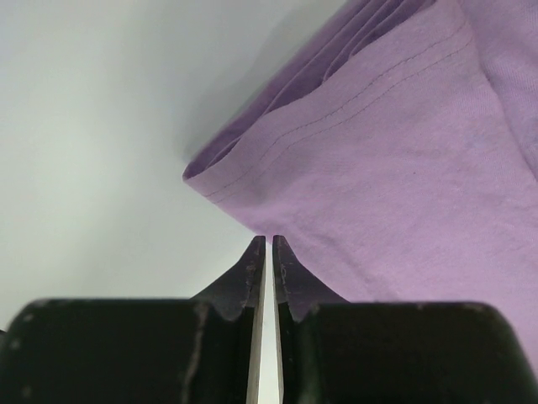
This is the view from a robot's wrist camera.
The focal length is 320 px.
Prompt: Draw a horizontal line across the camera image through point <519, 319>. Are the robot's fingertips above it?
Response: Yes.

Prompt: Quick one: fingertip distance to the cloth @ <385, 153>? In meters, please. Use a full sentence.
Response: The Euclidean distance from the gripper fingertips to the cloth @ <385, 153> is 0.072 meters.

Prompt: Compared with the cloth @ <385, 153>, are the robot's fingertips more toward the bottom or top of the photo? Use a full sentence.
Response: The robot's fingertips are closer to the bottom edge than the cloth @ <385, 153>.

